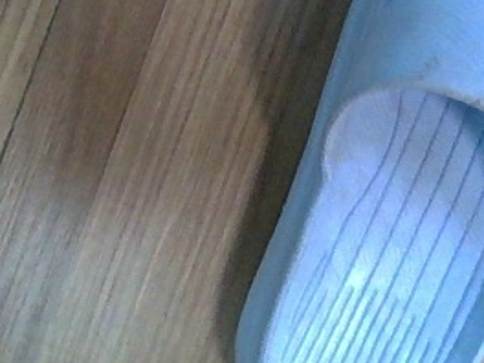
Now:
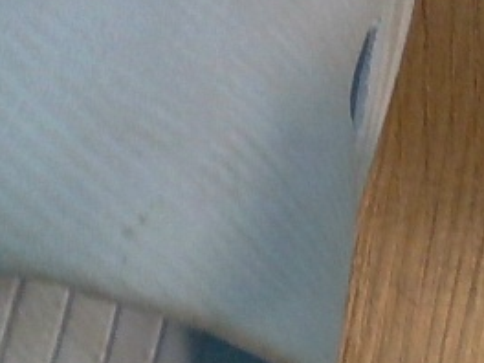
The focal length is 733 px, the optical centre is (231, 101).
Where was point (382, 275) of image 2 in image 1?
out of view
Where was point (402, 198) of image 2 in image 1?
out of view
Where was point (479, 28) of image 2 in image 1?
out of view
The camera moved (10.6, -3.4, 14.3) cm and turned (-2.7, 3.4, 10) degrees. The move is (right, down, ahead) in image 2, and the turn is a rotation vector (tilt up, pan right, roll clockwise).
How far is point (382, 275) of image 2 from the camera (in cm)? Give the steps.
Match in image 1: out of view, so can't triangulate
Depth by eye: about 14.8 cm
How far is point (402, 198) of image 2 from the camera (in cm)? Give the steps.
Match in image 1: out of view, so can't triangulate
Depth by eye: about 14.9 cm
